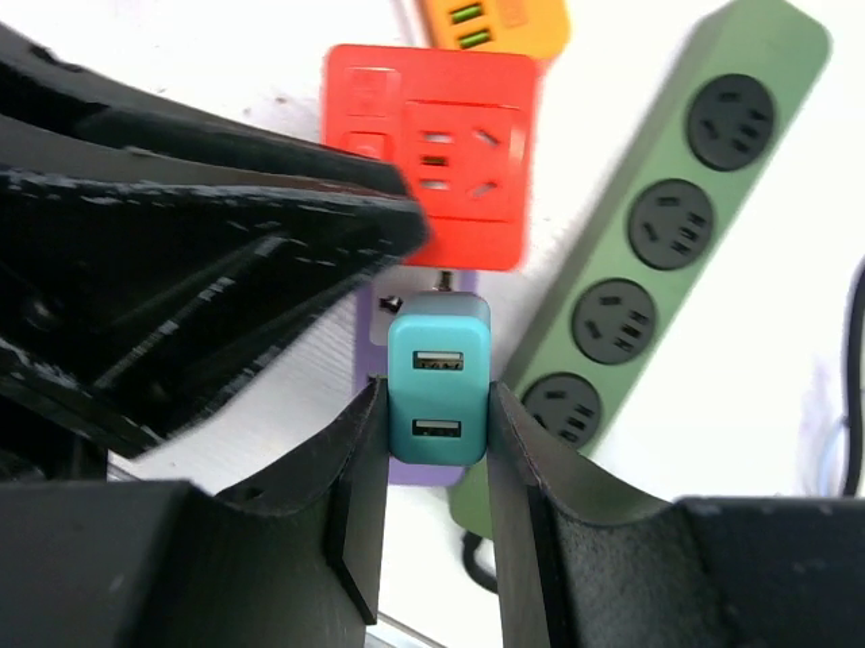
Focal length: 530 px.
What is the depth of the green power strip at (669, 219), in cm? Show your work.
True size ≈ 5.1 cm
Edge pixels: (610, 185), (716, 246)
Size in pixels = √((716 − 610)² + (246 − 185)²) = 122 px
Depth = focal length × true size ÷ size in pixels = 530 × 5.1 ÷ 122 = 22.2 cm
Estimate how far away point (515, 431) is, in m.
0.104
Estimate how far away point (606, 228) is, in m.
0.216
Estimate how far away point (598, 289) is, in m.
0.216
